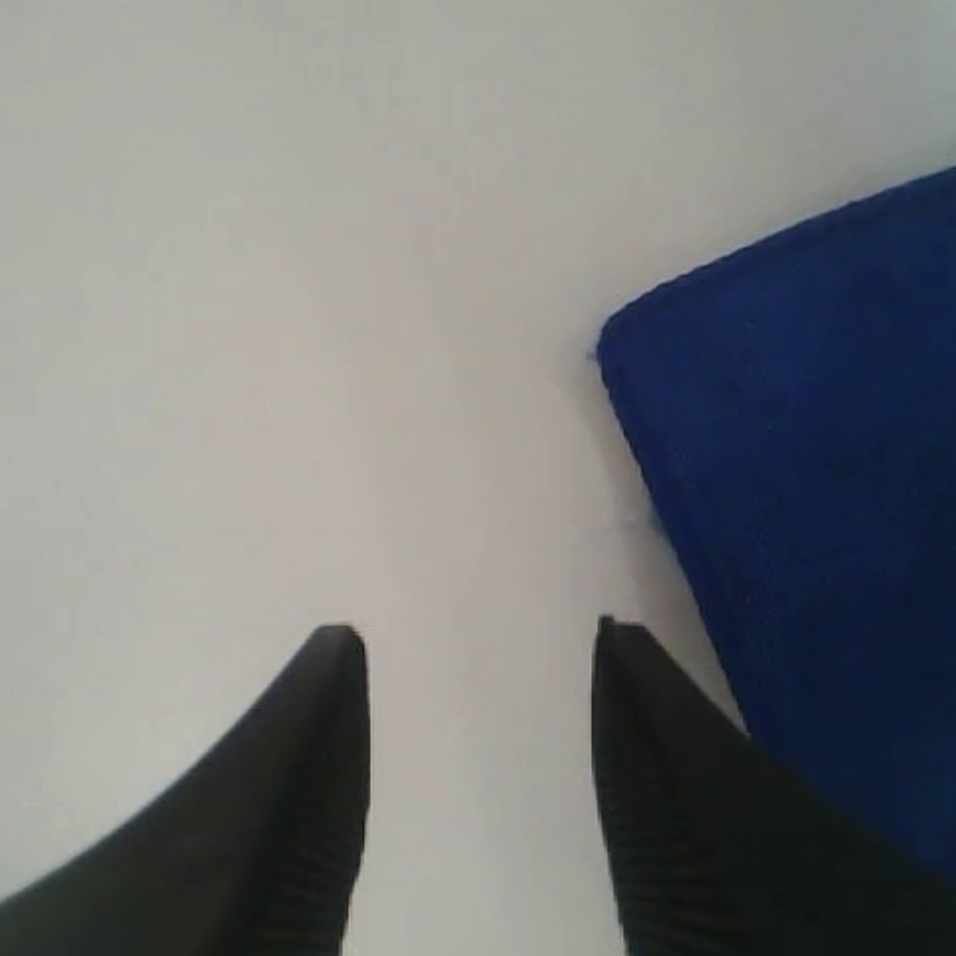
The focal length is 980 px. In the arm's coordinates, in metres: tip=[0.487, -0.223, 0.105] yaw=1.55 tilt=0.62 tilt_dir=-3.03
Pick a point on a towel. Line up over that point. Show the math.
Towel: at (859, 407)
Spot straight below the gripper: (509, 695)
Error right in the image: about 0.071 m
Error up in the image: about 0.056 m
Image right, in the arm's axes = (cos(yaw), sin(yaw)) = (cos(1.55), sin(1.55)) = (0.021, 1.000)
Image up, in the arm's axes = (-sin(yaw), cos(yaw)) = (-1.000, 0.021)
Move = error right * image right + error up * image up = 0.071 * (0.021, 1.000) + 0.056 * (-1.000, 0.021) = (-0.055, 0.072) m
New position = tip + move = (0.487, -0.223) + (-0.055, 0.072) = (0.432, -0.151) m
Length of the move = sqrt((-0.055)^2 + 0.072^2) = 0.091 m
Lined up before the move (within 0.02 m)? 0.091 >= 0.02, so no
